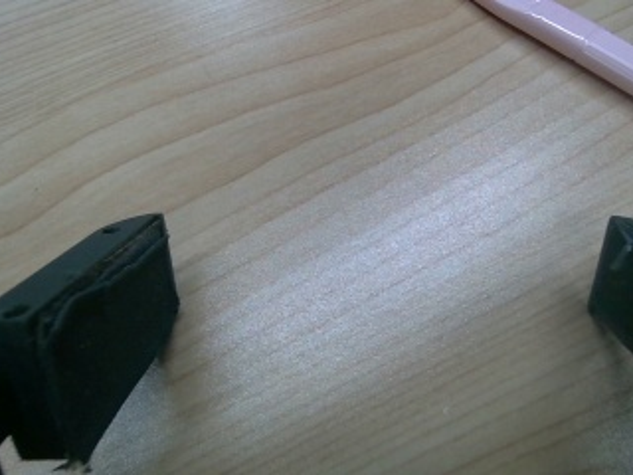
Operator: Camera distance of the spot at [558, 210], in mm? Roughly is fine. Return JSON.
Robot: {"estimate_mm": 104}
Operator: the depth at the spot at [133, 155], in mm? Roughly is fine. Return JSON.
Robot: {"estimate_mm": 118}
Operator: Work out how far the spot at [366, 240] is from the camera's viewpoint. Answer in mm. Roughly is fine. Return JSON.
Robot: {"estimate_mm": 104}
Operator: Out of the spot at [495, 379] and the spot at [244, 192], which is closer in? Return JSON.
Robot: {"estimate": "spot at [495, 379]"}
